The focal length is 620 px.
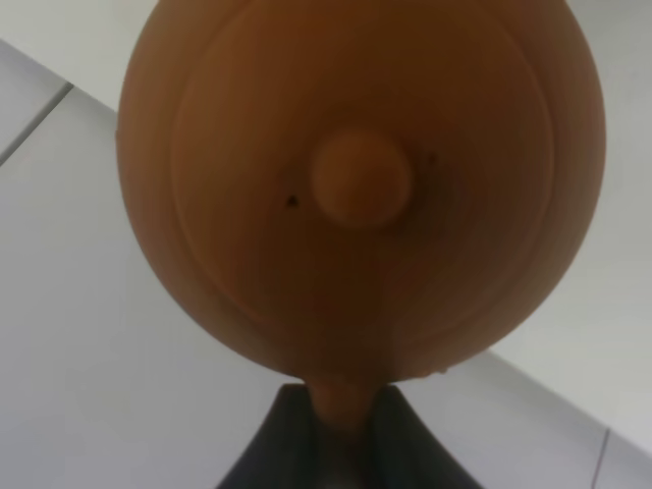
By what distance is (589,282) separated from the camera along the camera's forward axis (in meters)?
0.285

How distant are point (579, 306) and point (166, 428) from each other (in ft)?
0.815

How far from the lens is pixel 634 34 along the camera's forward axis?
18.7 centimetres

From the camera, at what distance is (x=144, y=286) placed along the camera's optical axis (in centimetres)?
38.3

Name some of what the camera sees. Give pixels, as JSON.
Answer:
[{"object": "brown teapot", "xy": [358, 183]}]

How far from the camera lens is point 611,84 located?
207 millimetres

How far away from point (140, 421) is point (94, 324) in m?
0.066

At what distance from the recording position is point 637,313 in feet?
0.929

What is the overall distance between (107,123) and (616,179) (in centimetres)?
28.4

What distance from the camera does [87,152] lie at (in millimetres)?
378

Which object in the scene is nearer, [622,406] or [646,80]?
[646,80]

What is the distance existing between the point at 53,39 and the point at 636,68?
0.271 meters

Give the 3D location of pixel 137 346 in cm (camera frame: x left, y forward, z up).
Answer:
(11.6, 38.4, -6.5)

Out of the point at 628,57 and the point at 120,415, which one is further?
the point at 120,415

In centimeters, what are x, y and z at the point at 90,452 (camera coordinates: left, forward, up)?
(14.1, 37.6, -12.7)

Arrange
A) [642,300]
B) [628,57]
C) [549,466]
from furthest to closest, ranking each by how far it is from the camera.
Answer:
1. [549,466]
2. [642,300]
3. [628,57]

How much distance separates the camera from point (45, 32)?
0.316 metres

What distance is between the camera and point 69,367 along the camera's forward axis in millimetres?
381
